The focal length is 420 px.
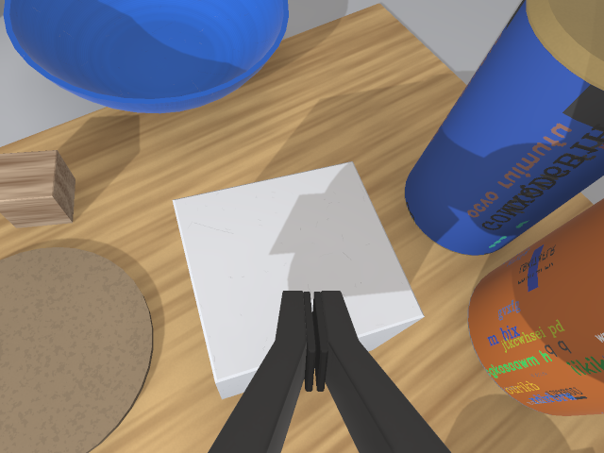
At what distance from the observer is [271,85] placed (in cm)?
26.9

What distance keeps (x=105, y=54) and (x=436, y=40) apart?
0.233 metres

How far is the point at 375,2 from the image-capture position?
32.6 cm

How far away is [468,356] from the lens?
0.678ft

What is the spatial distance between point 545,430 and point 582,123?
141 mm

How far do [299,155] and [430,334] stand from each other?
0.122m

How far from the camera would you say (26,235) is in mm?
202

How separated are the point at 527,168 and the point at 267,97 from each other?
0.160 metres

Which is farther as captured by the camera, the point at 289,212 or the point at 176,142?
the point at 176,142

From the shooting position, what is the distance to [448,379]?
20.0 centimetres

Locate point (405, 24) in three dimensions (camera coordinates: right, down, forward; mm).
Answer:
(78, -153, 319)

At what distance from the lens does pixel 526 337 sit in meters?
0.169

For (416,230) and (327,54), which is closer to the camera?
(416,230)

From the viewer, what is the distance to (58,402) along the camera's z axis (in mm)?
168

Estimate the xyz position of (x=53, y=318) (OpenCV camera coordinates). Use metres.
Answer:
(-0.112, 0.041, 0.183)

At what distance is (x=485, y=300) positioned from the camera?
0.649 feet

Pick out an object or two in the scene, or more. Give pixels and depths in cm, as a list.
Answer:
- bowl (147, 47): 26.4 cm
- can (593, 307): 13.8 cm
- block (33, 189): 18.5 cm
- box (288, 253): 14.8 cm
- coaster (31, 357): 17.4 cm

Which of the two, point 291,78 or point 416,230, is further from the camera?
point 291,78
